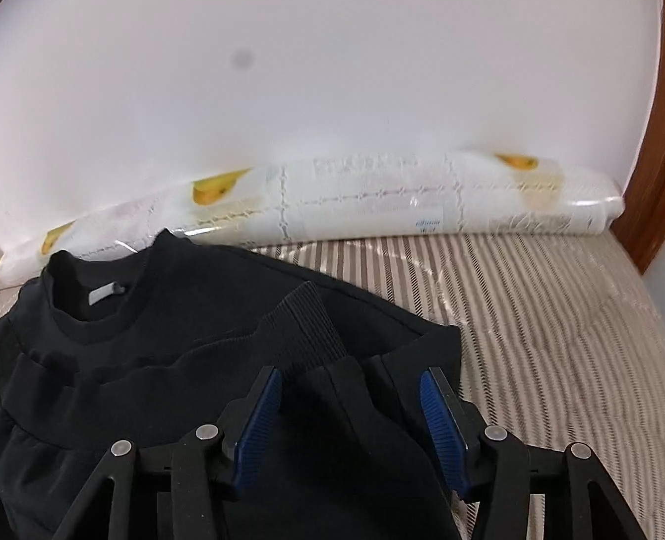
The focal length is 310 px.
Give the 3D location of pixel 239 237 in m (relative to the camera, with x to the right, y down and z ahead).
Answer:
(-0.070, -0.025, 0.226)

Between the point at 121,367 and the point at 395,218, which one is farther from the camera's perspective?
the point at 395,218

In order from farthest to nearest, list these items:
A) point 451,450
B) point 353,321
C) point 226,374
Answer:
1. point 353,321
2. point 226,374
3. point 451,450

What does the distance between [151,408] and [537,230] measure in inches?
11.79

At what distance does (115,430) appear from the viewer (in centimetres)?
13.1

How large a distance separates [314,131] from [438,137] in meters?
0.094

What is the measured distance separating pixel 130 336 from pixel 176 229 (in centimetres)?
9.5

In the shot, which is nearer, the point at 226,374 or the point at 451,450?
the point at 451,450

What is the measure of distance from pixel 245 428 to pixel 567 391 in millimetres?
179

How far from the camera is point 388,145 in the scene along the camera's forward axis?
22.0 centimetres

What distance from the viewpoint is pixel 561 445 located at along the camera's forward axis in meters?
0.114

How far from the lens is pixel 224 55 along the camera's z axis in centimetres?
16.7

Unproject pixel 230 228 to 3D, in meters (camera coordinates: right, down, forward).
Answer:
(-0.078, -0.033, 0.225)

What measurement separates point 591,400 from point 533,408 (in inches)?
1.86

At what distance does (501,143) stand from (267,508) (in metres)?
0.288

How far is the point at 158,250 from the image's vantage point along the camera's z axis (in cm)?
20.8

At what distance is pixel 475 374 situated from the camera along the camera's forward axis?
154 millimetres

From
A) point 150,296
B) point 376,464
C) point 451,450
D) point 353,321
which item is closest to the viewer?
point 451,450

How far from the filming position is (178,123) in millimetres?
200

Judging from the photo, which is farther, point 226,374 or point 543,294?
point 543,294

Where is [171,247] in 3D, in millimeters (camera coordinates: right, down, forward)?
(-123, -20, 212)

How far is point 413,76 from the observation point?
18.0cm

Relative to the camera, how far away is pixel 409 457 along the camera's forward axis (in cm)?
10.6
